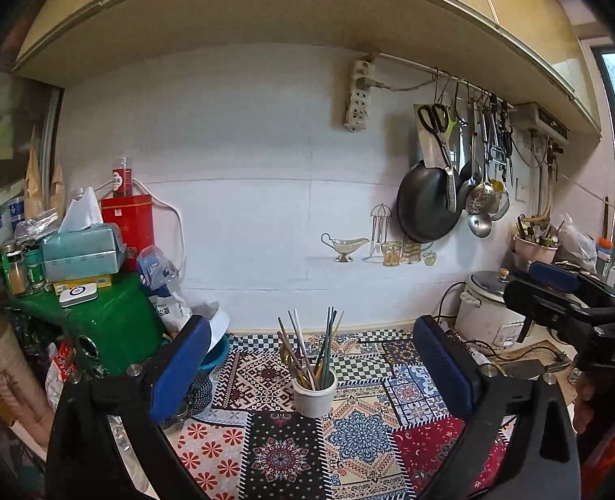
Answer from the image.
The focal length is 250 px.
Looking through the camera, the patchwork patterned cloth at (352,440) is about 14.7 inches away.
The distance separating the green box at (122,323) and the patchwork patterned cloth at (352,440) is roughly 19.9 inches.
From the camera's viewpoint, the farther of the utensils at (325,357) and the small white cup at (314,395) is the utensils.
Looking at the surface at (430,93) and the green box at (122,323), the one further back is the surface at (430,93).
From the lens, the white rice cooker at (489,311) is about 21.5 inches away.
From the small white cup at (314,395) to the utensils at (325,357) it is 3.5 inches.
